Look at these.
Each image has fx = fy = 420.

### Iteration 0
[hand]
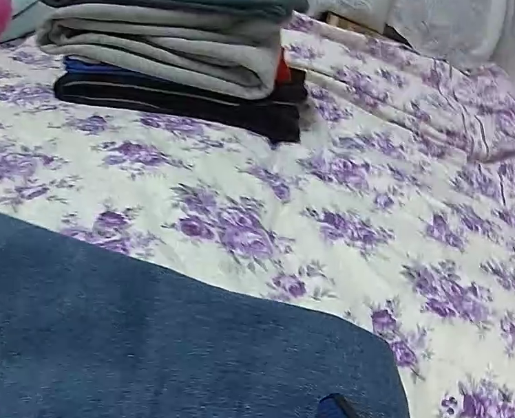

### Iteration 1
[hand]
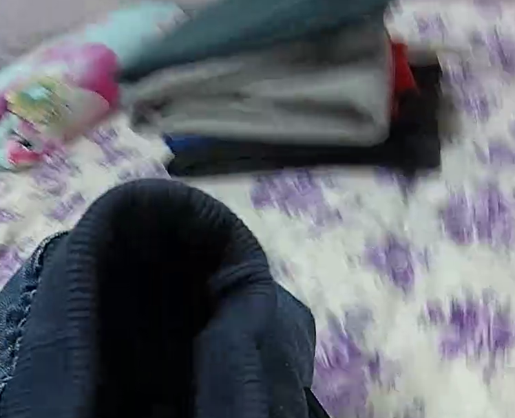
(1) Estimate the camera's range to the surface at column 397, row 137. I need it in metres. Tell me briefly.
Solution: Maybe 0.336 meters.
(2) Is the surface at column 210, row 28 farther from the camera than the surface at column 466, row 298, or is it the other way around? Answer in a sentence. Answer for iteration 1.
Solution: The farther one is the surface at column 210, row 28.
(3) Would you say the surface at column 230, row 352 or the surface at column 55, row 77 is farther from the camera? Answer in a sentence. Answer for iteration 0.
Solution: My answer is the surface at column 55, row 77.
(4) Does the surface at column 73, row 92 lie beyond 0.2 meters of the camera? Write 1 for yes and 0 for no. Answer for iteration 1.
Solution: 1
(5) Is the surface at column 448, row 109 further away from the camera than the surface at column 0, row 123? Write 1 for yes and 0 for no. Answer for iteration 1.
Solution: 0
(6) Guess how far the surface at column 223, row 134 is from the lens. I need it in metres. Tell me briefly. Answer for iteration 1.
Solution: 0.342 meters.
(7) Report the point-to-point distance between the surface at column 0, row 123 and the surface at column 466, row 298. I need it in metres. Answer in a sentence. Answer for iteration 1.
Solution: I'd say 0.536 meters.
